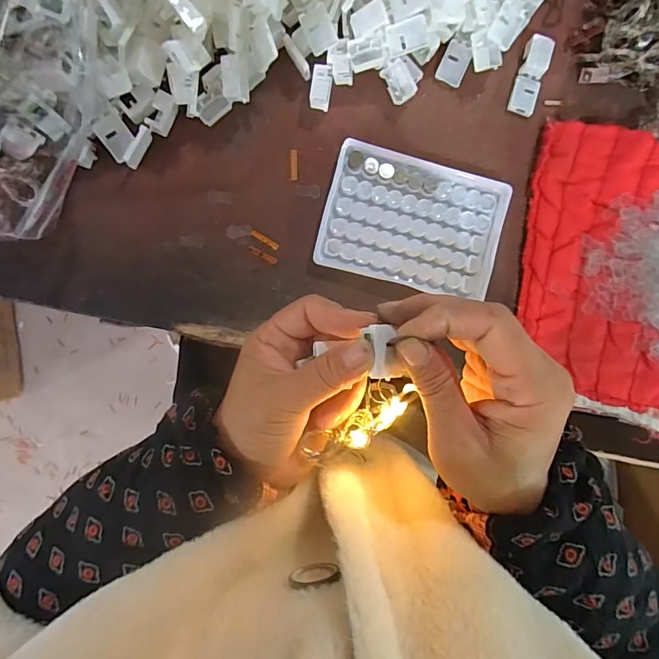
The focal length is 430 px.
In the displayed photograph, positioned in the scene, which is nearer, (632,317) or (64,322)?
(632,317)

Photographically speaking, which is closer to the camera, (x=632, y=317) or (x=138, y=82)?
(x=138, y=82)

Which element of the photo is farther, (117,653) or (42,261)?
(42,261)

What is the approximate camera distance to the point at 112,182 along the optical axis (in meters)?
0.304

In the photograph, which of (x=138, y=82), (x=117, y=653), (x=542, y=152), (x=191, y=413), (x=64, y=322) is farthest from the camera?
(x=64, y=322)

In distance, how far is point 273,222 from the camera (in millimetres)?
314

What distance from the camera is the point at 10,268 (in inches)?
11.84

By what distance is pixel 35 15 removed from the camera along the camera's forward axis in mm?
214

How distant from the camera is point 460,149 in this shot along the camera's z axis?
1.066 feet

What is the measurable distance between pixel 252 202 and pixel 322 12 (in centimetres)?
13.5

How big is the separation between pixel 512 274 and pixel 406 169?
0.114 metres

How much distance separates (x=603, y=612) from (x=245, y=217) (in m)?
0.320

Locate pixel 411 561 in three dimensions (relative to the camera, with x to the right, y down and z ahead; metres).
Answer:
(0.040, 0.114, 0.210)

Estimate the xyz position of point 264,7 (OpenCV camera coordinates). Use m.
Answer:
(-0.041, -0.201, 0.267)

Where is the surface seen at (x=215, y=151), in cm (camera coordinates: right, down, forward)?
(-8.3, -13.0, 31.2)

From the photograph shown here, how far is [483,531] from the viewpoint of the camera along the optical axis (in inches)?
8.54

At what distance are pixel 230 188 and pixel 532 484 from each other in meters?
0.268

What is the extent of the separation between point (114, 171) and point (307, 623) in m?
0.302

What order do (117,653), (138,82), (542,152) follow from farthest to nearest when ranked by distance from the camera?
(542,152), (138,82), (117,653)

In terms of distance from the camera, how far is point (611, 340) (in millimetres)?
329

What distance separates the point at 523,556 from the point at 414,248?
0.207 metres

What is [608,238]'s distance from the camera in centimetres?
32.8

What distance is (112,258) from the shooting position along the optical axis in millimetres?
305
